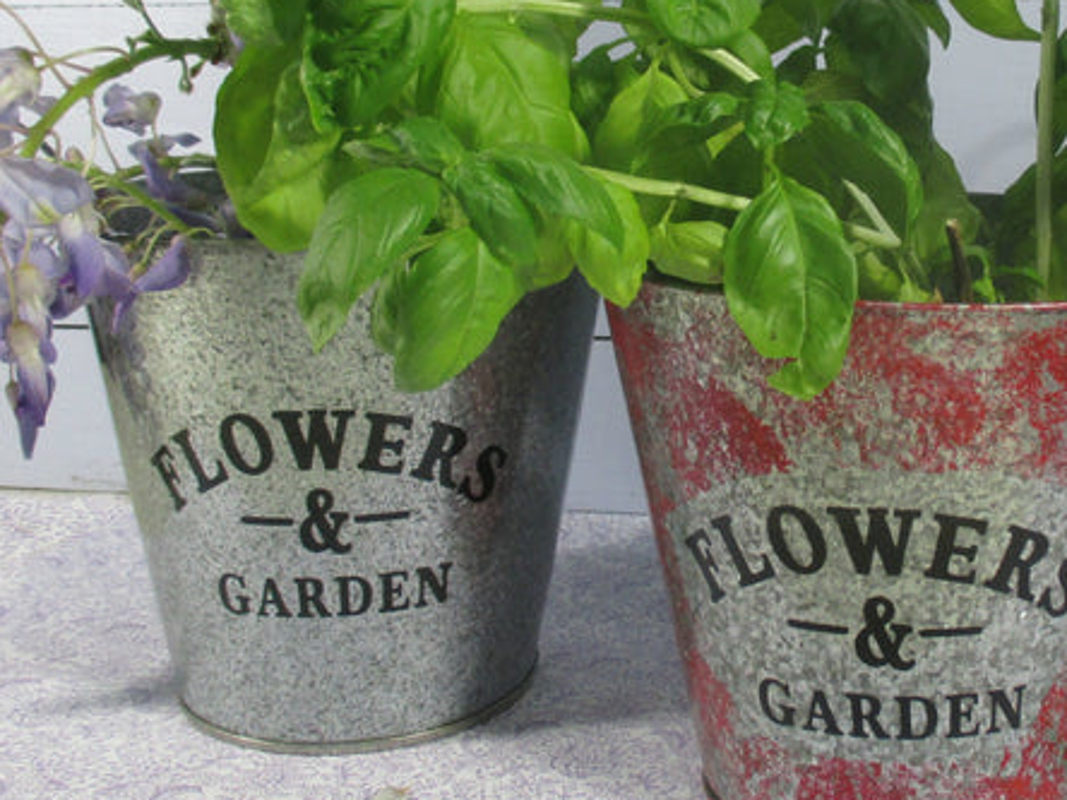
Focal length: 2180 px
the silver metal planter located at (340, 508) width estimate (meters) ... 0.14
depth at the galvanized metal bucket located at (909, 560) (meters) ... 0.50
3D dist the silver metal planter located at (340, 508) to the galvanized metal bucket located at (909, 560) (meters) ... 0.16
